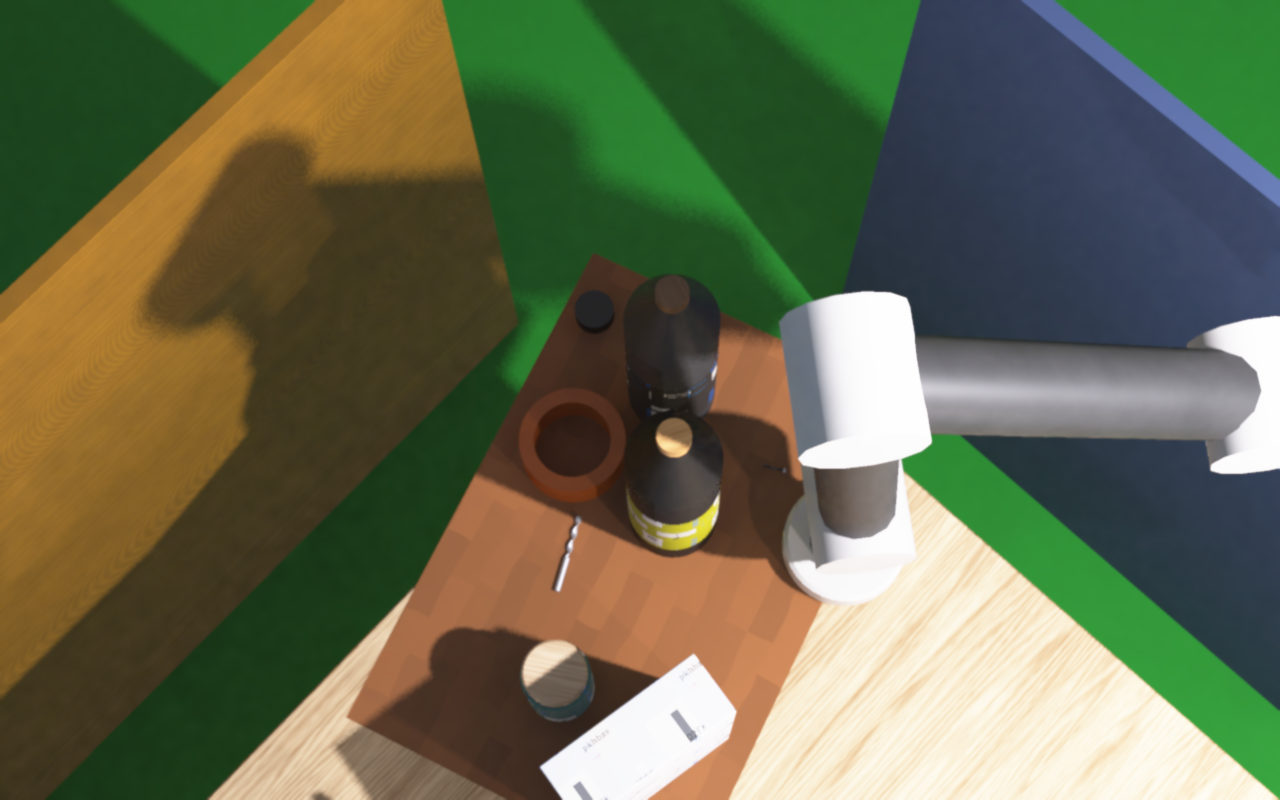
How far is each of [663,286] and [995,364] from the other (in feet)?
1.292

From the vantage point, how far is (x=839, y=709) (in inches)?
74.38

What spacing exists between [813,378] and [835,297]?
0.187ft

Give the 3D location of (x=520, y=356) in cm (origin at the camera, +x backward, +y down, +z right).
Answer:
(-290.9, -6.5, -17.8)

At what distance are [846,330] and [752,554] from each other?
25.49 inches

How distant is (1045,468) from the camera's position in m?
2.699

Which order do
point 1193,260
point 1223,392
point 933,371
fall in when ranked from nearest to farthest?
point 933,371 → point 1223,392 → point 1193,260

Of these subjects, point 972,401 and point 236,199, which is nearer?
point 972,401

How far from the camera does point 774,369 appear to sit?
1983 millimetres

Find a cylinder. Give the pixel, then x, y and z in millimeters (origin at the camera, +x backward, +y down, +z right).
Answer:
(594, 311), at (-1980, -90, -46)

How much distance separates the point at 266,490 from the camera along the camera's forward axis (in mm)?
2556

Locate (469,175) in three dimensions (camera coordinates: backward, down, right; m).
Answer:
(-2.329, -0.268, -0.204)

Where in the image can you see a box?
(646, 739)

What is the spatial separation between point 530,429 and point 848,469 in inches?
20.85

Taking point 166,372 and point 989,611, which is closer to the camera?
point 989,611

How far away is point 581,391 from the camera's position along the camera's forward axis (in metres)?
1.929

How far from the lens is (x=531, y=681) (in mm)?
1786

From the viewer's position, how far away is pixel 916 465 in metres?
2.856

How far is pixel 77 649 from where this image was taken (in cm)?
241.8
